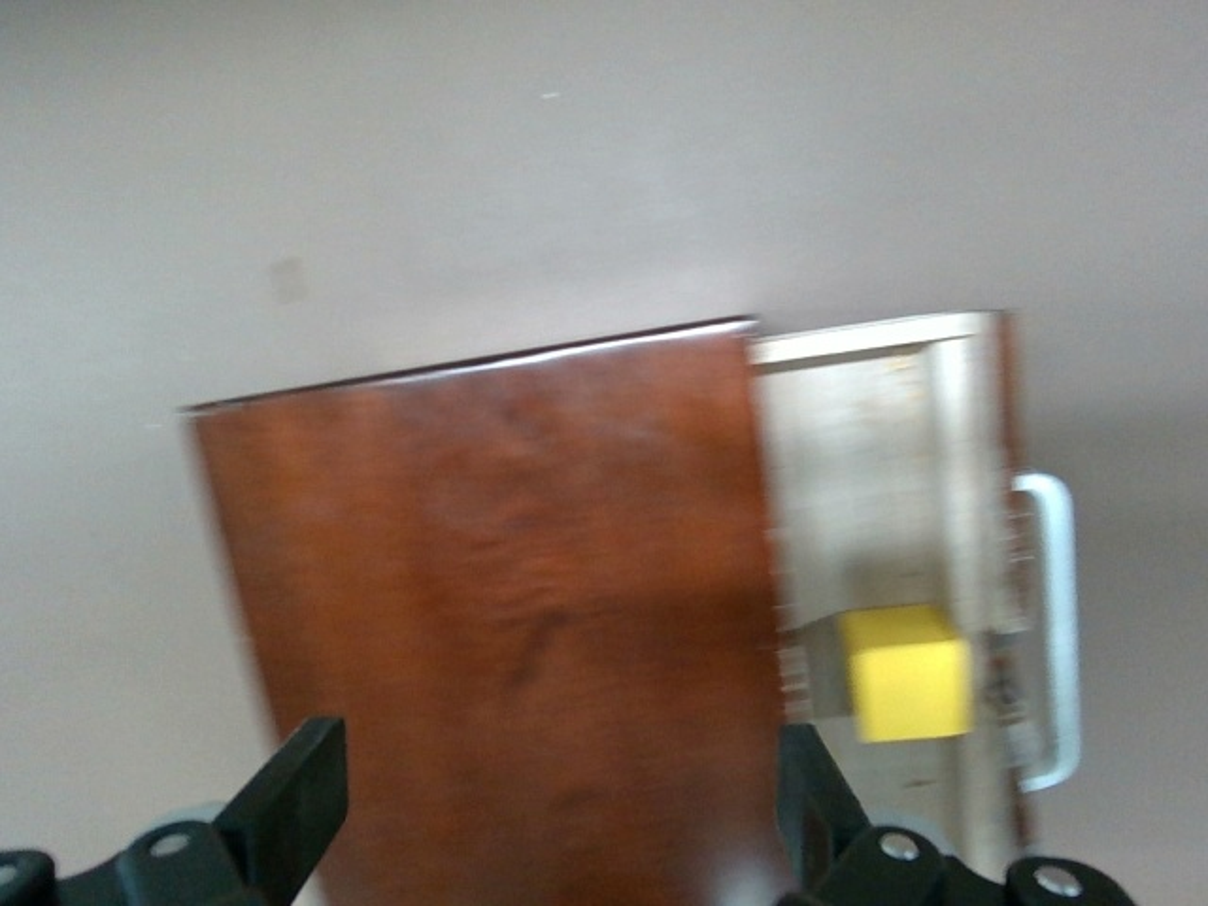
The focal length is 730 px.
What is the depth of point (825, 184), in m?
0.462
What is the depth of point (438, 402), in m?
0.310
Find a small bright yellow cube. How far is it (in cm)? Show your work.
Position in the image: (908, 655)
Edge pixels: (901, 607), (914, 739)
Apparent size = √((914 - 901)² + (739 - 607)²) = 133 px
Actual size ≈ 6.4 cm
Distance from the camera = focal length × actual size / apparent size = 730 × 6.4 / 133 = 35.1 cm
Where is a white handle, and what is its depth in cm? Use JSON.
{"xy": [1050, 495], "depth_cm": 36.6}
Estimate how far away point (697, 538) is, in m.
0.305
